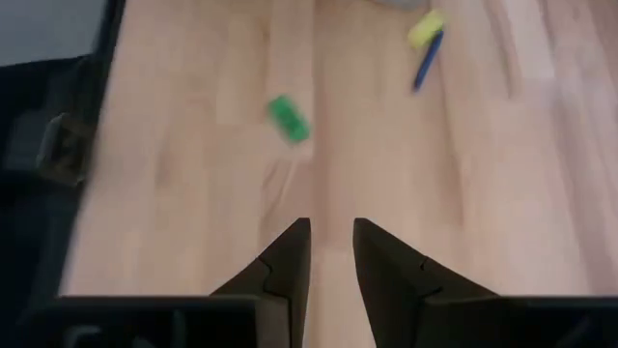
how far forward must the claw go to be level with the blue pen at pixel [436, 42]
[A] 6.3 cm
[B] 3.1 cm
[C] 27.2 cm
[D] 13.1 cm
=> C
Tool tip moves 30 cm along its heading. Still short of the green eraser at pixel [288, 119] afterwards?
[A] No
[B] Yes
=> A
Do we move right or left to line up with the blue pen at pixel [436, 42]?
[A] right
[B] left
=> A
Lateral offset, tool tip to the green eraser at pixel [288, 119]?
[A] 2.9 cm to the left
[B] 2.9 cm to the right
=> A
